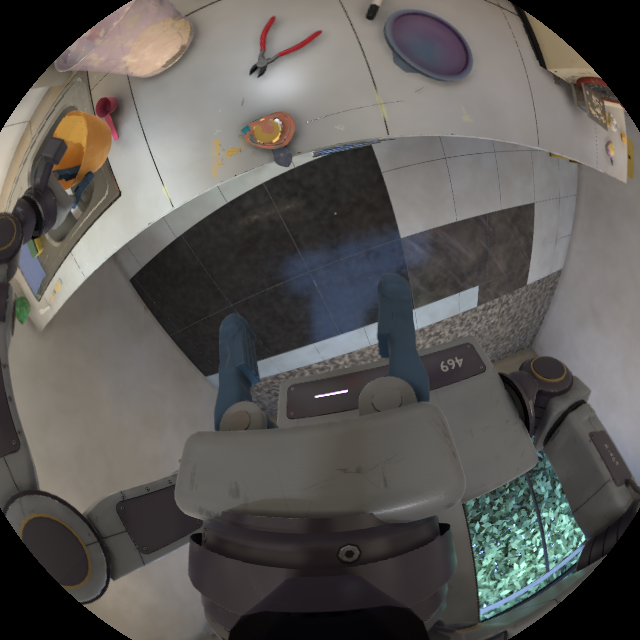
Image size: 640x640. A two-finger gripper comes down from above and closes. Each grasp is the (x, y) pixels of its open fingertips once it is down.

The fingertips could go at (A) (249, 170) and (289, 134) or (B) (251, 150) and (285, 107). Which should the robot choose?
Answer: B

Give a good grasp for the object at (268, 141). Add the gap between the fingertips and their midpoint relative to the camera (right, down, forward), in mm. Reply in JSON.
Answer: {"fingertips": [[259, 154], [298, 115]], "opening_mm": 90, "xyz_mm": [-65, -289, 260]}

